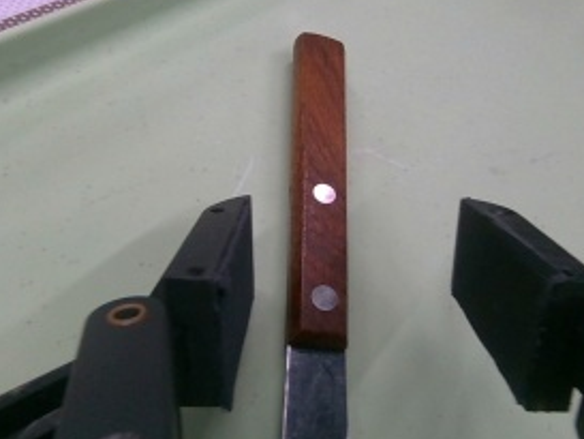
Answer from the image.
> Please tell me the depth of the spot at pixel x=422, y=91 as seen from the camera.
16.6 cm
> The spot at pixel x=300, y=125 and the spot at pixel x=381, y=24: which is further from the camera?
The spot at pixel x=381, y=24
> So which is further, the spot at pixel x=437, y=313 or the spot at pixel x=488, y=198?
The spot at pixel x=488, y=198
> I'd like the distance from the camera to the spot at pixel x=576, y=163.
16.7 cm
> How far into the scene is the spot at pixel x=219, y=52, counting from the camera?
14.9 cm
